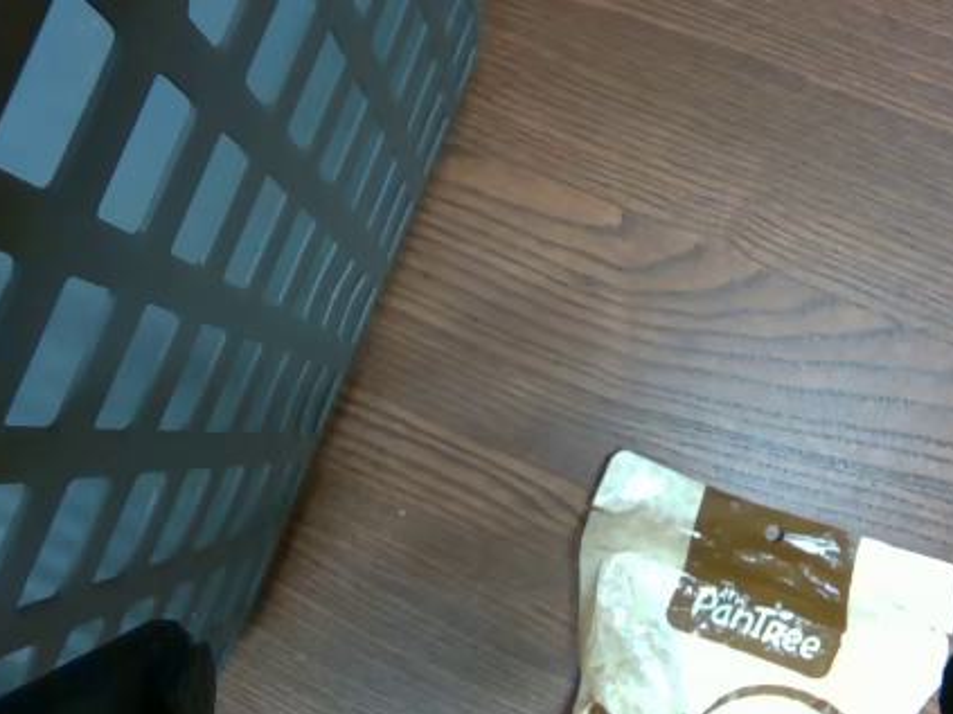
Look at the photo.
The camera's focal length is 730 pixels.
teleop here, will the brown label @ (762,595) fit between the pads at 5 in open? Yes
How far is the brown label @ (762,595) from me, looking through this camera? (in inches) Digits only. 11.9
